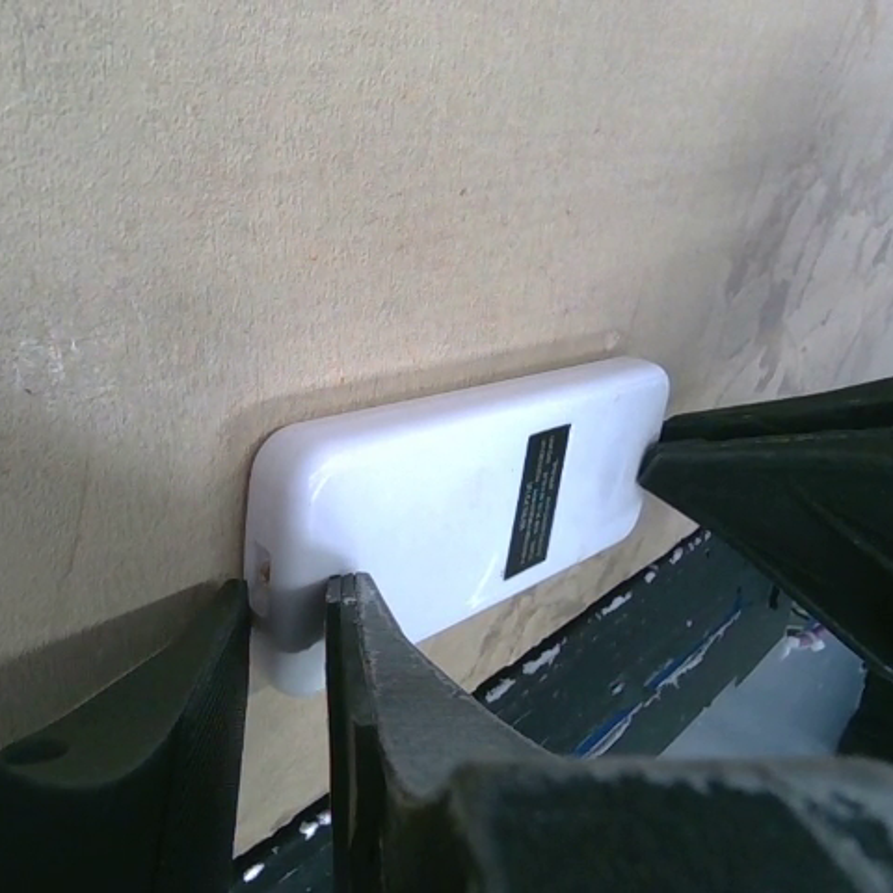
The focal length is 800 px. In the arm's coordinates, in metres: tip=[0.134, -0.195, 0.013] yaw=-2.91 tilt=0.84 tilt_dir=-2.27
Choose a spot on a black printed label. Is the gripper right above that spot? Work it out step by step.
Black printed label: pixel (547, 445)
Where the gripper would land: (300, 584)
Error right in the picture ~ 0.068 m
Error up in the picture ~ 0.012 m
Picture right, in the arm's axes = (cos(yaw), sin(yaw)) = (cos(-2.91), sin(-2.91)) = (-0.973, -0.230)
Picture up, in the arm's axes = (-sin(yaw), cos(yaw)) = (0.230, -0.973)
Move = error right * picture right + error up * picture up = 0.068 * (-0.973, -0.230) + 0.012 * (0.230, -0.973) = (-0.063, -0.027) m
New position = tip + move = (0.134, -0.195) + (-0.063, -0.027) = (0.071, -0.222) m
Length of the move = sqrt((-0.063)**2 + (-0.027)**2) = 0.069 m
Lined up (within 0.02 m)? 0.069 >= 0.02, so no
